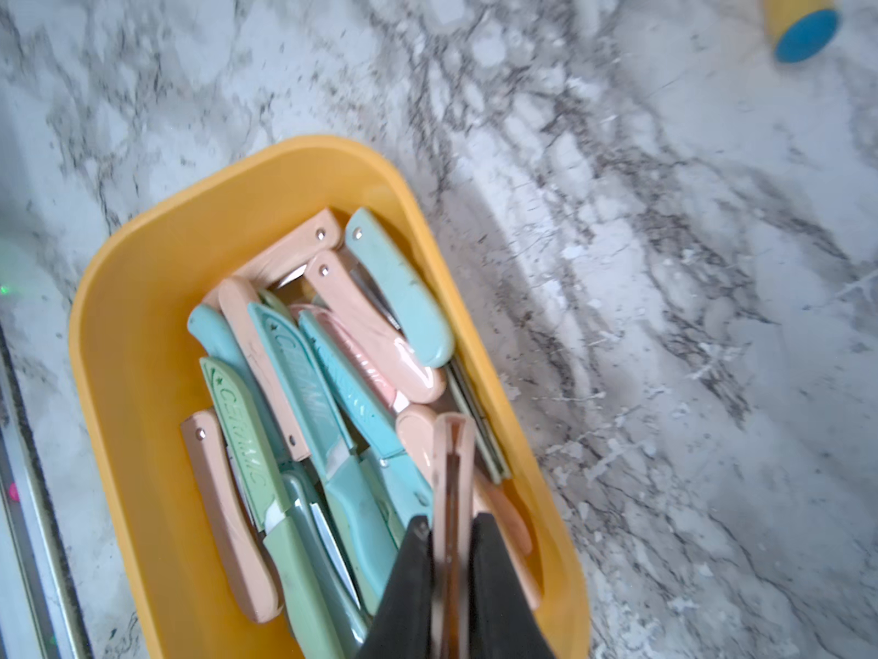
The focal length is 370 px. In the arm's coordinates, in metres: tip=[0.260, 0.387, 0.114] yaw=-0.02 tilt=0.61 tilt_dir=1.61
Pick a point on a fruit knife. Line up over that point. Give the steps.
Fruit knife: pixel (453, 456)
Going straight down, the gripper lands at: (443, 538)
Gap right in the image ≈ 0.003 m
Gap up in the image ≈ 0.023 m
Image right, in the arm's axes = (cos(yaw), sin(yaw)) = (cos(-0.02), sin(-0.02)) = (1.000, -0.020)
Image up, in the arm's axes = (-sin(yaw), cos(yaw)) = (0.020, 1.000)
Move = gap right * image right + gap up * image up = 0.003 * (1.000, -0.020) + 0.023 * (0.020, 1.000) = (0.003, 0.023) m
Goal = tip + move = (0.260, 0.387) + (0.003, 0.023) = (0.263, 0.410) m
Length of the move = sqrt(0.003^2 + 0.023^2) = 0.023 m
Lined up already (within 0.02 m)? 0.023 >= 0.02, so no
